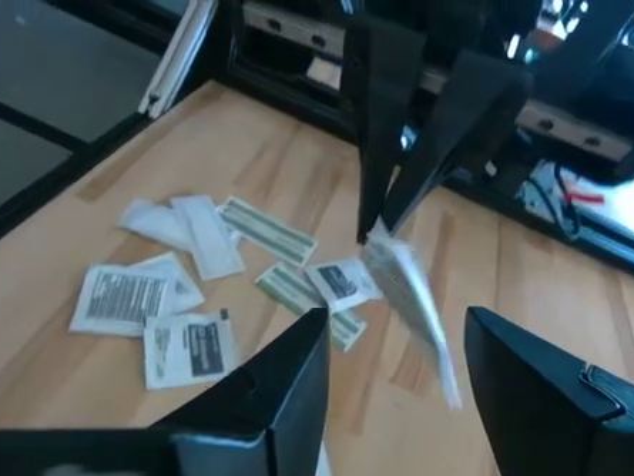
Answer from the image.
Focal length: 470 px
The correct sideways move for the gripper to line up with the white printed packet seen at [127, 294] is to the left.
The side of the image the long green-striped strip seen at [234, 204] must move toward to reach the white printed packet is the left.
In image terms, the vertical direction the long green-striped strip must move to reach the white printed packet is down.
